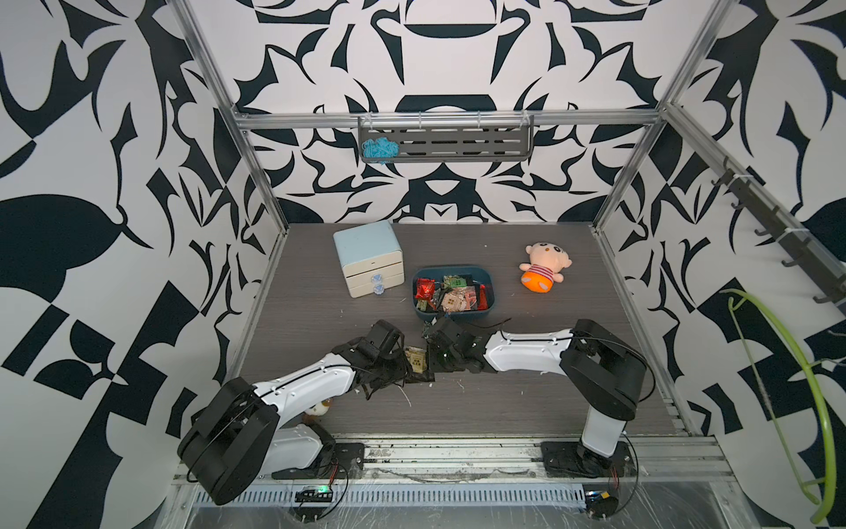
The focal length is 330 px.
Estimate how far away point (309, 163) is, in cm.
106.5
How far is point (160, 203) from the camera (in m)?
0.699
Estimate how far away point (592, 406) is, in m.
0.501
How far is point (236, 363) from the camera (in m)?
0.952
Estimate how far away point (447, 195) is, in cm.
117.3
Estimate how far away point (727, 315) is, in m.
0.723
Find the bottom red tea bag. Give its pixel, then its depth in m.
(482, 306), 0.985 m
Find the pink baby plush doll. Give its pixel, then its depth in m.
(547, 260), 1.025 m
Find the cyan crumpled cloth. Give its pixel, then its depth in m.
(380, 150), 0.921 m
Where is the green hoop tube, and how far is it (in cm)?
(731, 301), 72.3 cm
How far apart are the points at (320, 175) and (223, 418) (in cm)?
83.5
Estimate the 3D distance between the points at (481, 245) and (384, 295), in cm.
38.1
